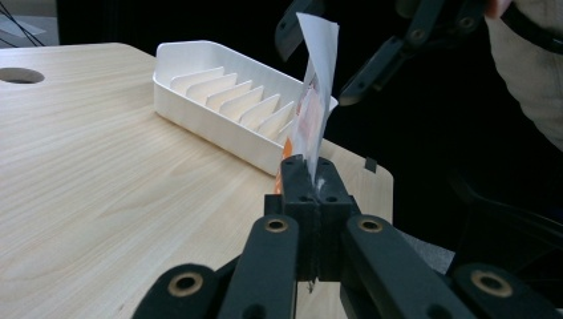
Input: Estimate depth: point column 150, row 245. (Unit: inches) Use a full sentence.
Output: Looking through the camera, point column 150, row 245 is about 9.4 inches away.
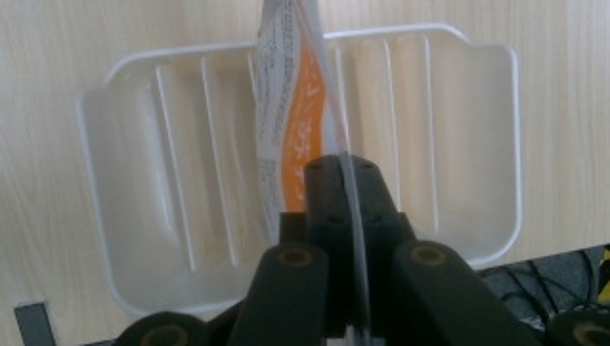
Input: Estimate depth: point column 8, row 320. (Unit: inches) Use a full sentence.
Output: Looking through the camera, point column 8, row 320 is about 12.1 inches away.
